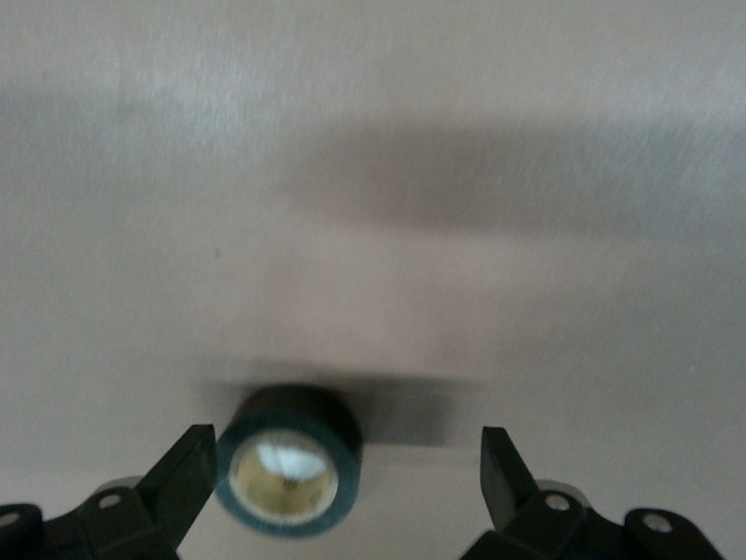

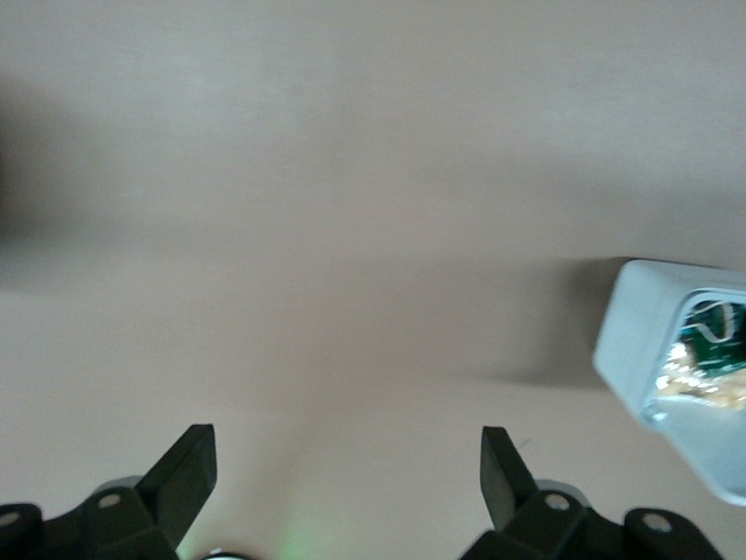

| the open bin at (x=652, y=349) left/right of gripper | Right |
